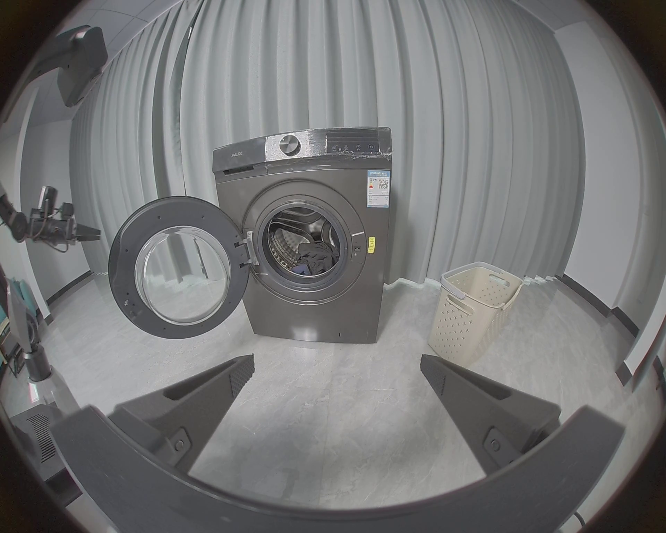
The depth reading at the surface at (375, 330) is 725 millimeters.
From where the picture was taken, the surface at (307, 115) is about 861 millimeters away.
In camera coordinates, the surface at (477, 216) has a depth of 999 millimeters.
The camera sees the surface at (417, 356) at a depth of 692 millimeters.
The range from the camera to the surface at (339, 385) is 599 millimeters.
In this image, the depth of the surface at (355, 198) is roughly 516 millimeters.
